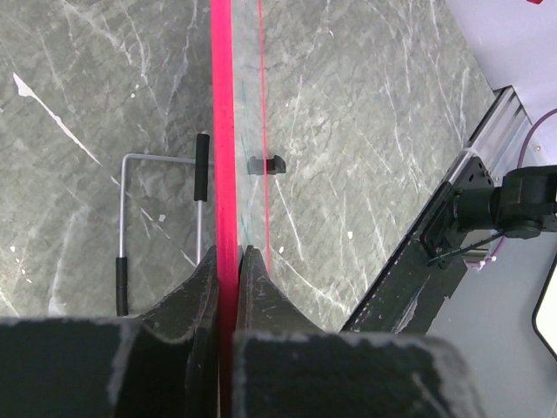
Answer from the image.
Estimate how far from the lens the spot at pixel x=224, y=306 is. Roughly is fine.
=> 9 centimeters
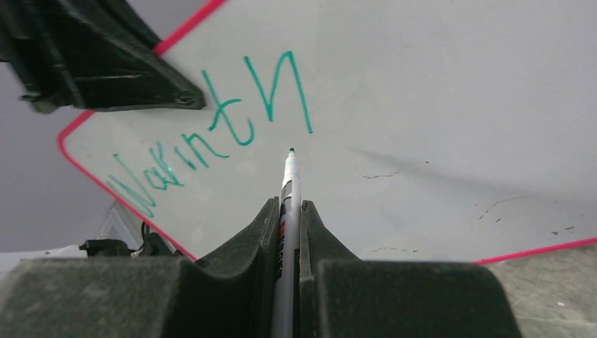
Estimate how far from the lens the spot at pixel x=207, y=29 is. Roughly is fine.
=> 19 centimeters
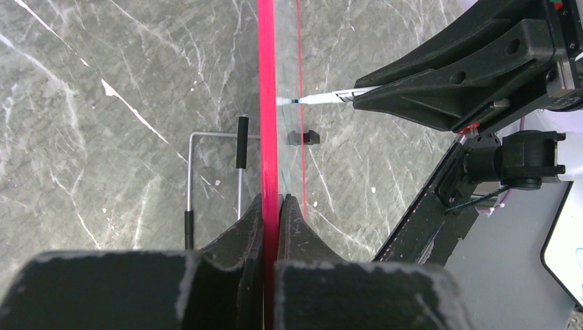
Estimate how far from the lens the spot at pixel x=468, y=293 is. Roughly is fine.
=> 54 centimeters
